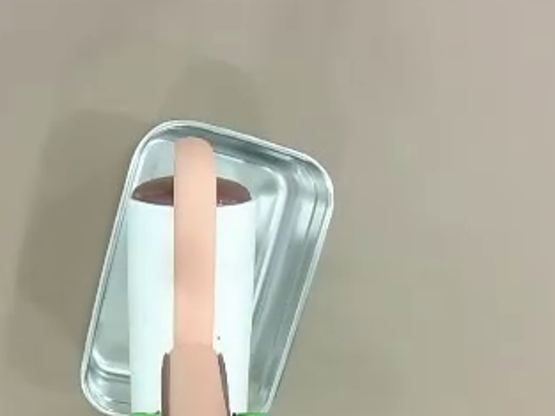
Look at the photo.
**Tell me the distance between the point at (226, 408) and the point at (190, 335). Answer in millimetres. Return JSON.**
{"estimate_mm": 32}

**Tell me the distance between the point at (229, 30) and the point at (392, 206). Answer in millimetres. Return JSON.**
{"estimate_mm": 173}

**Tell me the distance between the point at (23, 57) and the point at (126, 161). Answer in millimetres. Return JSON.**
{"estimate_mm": 94}

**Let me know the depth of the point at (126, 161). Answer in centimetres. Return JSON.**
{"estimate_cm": 40.1}

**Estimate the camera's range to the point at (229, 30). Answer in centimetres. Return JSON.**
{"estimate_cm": 41.3}

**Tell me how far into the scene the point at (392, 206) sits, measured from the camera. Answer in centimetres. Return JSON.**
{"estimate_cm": 47.3}

